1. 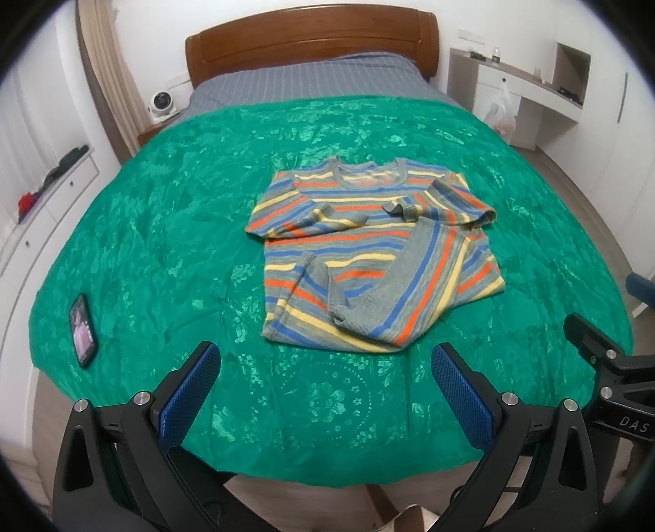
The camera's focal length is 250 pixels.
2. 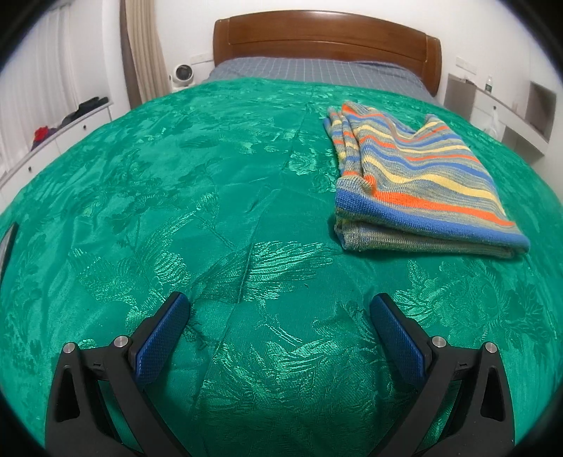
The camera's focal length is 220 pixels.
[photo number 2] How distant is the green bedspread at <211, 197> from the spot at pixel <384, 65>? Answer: Best guess: 1625 mm.
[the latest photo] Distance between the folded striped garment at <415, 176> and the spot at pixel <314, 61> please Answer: About 1460 mm apart.
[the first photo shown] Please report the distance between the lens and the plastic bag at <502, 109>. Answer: The depth is 1096 mm.
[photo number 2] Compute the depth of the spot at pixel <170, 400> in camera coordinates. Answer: Close to 61 mm.
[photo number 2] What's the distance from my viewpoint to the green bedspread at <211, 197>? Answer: 146 mm from the camera.
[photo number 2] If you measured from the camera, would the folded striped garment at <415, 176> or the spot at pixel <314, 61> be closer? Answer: The folded striped garment at <415, 176> is the nearer one.
